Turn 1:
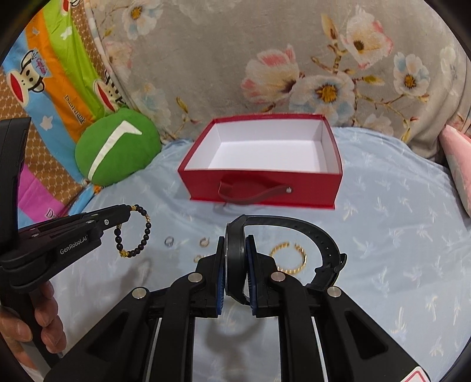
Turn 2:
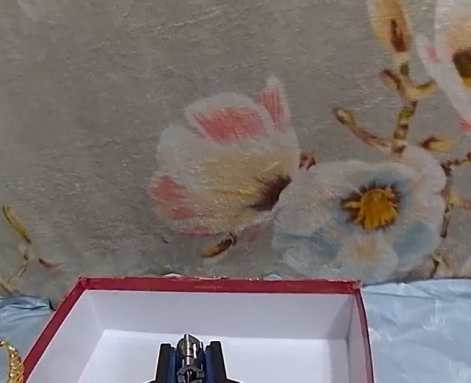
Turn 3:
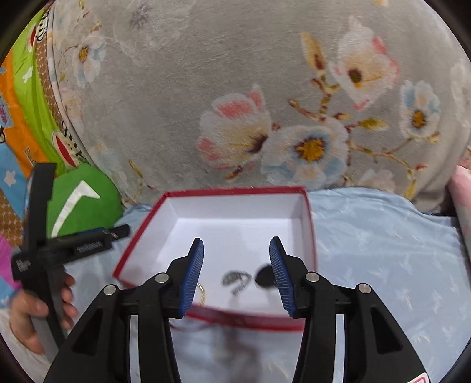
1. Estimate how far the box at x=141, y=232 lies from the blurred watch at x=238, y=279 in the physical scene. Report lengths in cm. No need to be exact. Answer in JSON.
{"result_cm": 22}
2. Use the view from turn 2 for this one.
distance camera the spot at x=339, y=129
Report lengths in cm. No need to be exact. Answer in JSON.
{"result_cm": 39}
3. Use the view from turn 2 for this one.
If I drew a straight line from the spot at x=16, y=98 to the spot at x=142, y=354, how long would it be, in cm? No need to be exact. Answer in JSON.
{"result_cm": 35}
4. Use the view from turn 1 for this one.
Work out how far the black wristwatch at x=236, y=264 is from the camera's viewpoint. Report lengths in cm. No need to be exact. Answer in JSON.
{"result_cm": 9}
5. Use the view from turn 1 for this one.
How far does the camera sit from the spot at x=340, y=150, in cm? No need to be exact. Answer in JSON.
{"result_cm": 45}
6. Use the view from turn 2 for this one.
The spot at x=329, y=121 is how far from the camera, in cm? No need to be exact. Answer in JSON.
{"result_cm": 39}
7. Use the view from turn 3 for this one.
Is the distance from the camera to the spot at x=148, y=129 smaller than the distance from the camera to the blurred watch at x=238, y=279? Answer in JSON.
{"result": false}
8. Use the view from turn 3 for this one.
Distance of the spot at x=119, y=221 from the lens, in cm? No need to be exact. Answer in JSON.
{"result_cm": 55}
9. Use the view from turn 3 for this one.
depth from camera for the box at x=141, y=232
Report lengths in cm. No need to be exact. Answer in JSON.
{"result_cm": 34}
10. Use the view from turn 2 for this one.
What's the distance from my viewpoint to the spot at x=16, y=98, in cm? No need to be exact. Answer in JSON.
{"result_cm": 40}
